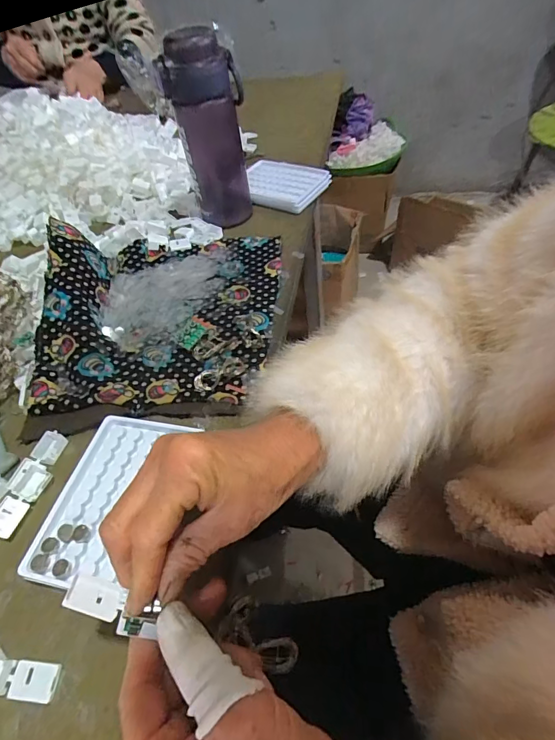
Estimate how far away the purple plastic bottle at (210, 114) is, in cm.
49.7
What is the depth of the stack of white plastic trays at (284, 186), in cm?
59.7
